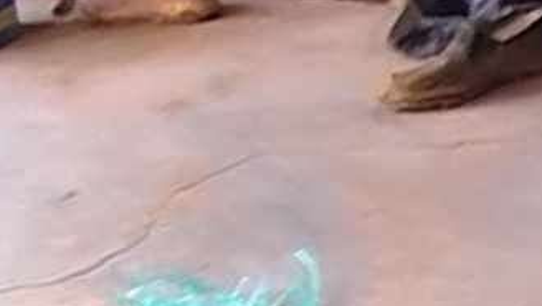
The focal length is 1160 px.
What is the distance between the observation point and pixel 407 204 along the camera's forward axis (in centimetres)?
108.8

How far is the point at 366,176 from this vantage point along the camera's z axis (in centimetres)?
117.2

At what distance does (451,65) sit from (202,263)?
16.16 inches

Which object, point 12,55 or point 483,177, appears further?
point 12,55

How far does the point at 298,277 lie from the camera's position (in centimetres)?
93.1

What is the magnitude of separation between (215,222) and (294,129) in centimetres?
23.7

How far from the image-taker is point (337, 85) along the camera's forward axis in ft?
4.51

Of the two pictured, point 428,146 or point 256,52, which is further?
point 256,52

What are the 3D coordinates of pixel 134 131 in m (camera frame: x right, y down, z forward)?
(-0.157, -0.025, 1.352)

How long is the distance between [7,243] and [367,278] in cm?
36.0

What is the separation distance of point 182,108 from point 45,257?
37.5cm

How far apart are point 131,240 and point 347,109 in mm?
348

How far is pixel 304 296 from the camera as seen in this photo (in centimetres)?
91.1

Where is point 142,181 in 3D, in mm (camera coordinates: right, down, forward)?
(-131, 29, 1197)

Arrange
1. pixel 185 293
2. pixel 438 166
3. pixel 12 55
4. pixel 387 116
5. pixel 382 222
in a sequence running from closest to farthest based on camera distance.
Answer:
pixel 185 293 → pixel 382 222 → pixel 438 166 → pixel 387 116 → pixel 12 55

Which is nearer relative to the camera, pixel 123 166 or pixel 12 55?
pixel 123 166

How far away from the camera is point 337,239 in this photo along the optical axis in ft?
3.39

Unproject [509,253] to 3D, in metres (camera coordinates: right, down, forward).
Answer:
(0.203, 0.086, 0.982)

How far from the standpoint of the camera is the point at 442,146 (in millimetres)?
1201

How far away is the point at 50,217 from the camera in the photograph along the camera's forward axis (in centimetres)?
115.6

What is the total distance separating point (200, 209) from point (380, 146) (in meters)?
0.22

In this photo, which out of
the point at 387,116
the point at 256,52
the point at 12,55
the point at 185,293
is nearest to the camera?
the point at 185,293

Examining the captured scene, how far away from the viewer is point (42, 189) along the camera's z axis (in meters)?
1.23
